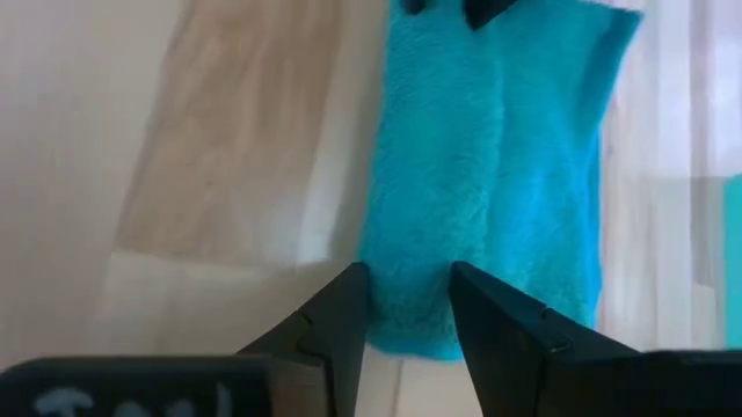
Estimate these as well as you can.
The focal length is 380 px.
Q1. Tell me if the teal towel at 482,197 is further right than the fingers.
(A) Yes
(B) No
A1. A

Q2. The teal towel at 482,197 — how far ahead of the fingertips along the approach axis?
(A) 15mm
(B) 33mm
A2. B

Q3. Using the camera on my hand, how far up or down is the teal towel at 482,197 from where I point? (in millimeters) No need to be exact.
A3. Up by 12mm.

